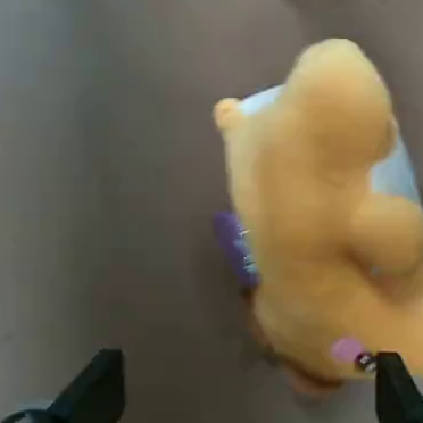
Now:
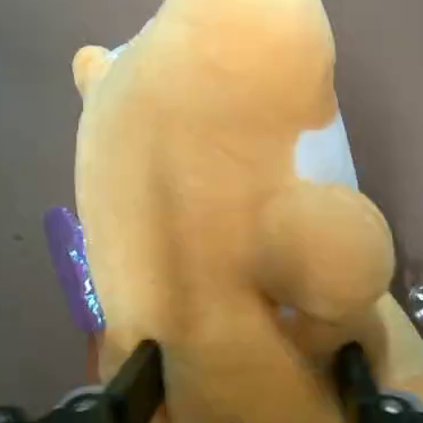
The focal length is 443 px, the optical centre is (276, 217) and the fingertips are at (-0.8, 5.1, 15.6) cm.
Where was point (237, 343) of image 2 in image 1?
[341, 290]
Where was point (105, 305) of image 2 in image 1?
[260, 271]
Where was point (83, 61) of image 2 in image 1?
[223, 111]
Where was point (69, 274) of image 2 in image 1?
[233, 253]
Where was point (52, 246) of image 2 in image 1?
[219, 236]
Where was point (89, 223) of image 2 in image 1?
[246, 223]
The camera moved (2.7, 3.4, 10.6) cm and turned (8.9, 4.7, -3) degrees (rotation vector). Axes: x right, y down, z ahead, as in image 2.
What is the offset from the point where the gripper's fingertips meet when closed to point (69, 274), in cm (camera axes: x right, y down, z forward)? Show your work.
In image 1: (233, 253)
Lens distortion: small
With the camera's turn undone = (233, 253) rotated by (-8.9, -4.7, 3) degrees = (191, 321)
Disparity in x = 191 - 69 = 122 px
Pixels from centre = 191 - 276 = -85 px
Depth = (focal length * move right - pixels from centre * move ahead) / disparity = (443 * 2.7 - (-85) * 10.6) / 122 = (1196.1 - (-901)) / 122 = 2097.1 / 122 = 17.2 cm
Right of the camera = (x - centre x) * depth / focal length = (69 - 276) * 17.2 / 443 = -8.0 cm
Down from the camera = (y - centre y) * depth / focal length = (274 - 217) * 17.2 / 443 = 2.2 cm
From the fingertips = (right, down, depth) - fingertips = (-8.0, 2.2, 17.2) - (-0.8, 5.1, 15.6) = (-7.2, -2.9, 1.6) cm
Would the fingertips close on that exact spot? no
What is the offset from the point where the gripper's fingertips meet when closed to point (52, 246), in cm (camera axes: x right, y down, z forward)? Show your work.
In image 1: (219, 236)
Lens distortion: small
With the camera's turn undone = (219, 236) rotated by (-8.9, -4.7, 3) degrees = (177, 303)
Disparity in x = 177 - 52 = 125 px
Pixels from centre = 177 - 276 = -99 px
Depth = (focal length * move right - pixels from centre * move ahead) / disparity = (443 * 2.7 - (-99) * 10.6) / 125 = (1196.1 - (-1049.4)) / 125 = 2245.5 / 125 = 18.0 cm
Right of the camera = (x - centre x) * depth / focal length = (52 - 276) * 18.0 / 443 = -9.1 cm
Down from the camera = (y - centre y) * depth / focal length = (246 - 217) * 18.0 / 443 = 1.2 cm
From the fingertips = (right, down, depth) - fingertips = (-9.1, 1.2, 18.0) - (-0.8, 5.1, 15.6) = (-8.3, -3.9, 2.4) cm
Would the fingertips close on that exact spot? no
